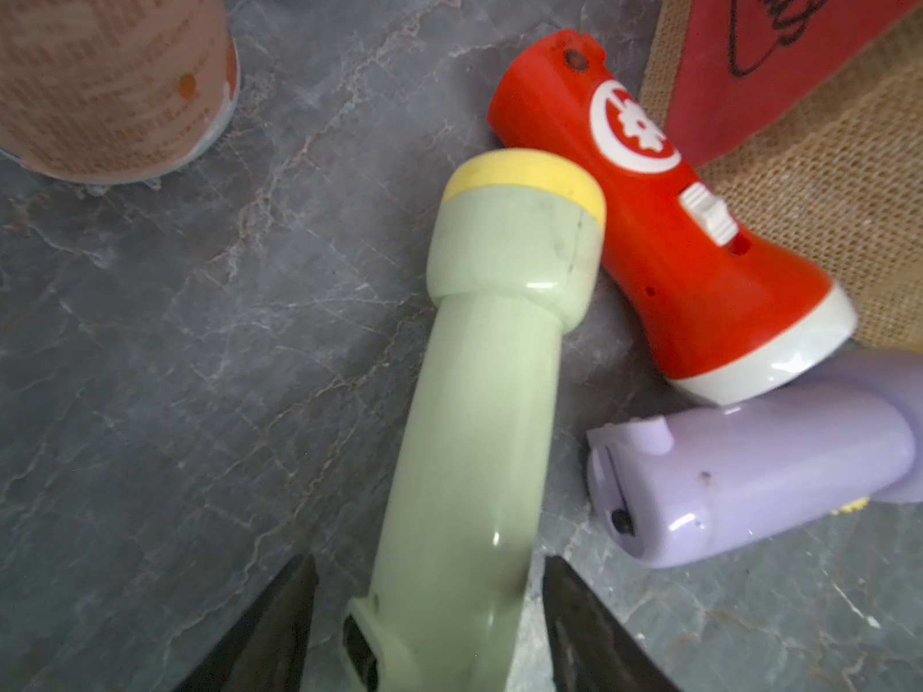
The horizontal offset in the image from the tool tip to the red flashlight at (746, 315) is 8.6 centimetres to the right.
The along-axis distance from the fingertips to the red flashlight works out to 3.5 centimetres.
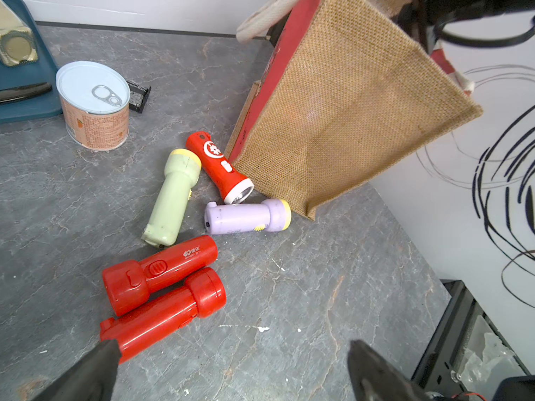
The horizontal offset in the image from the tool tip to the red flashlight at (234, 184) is 0.2 centimetres to the right.
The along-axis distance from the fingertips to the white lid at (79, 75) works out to 24.8 centimetres.
